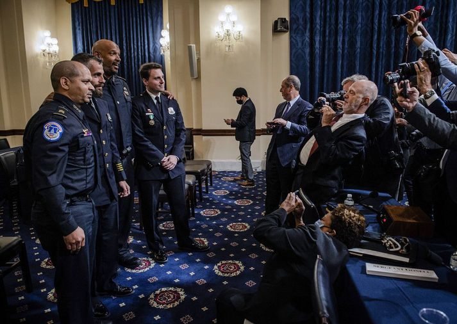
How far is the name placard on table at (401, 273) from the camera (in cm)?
133.0
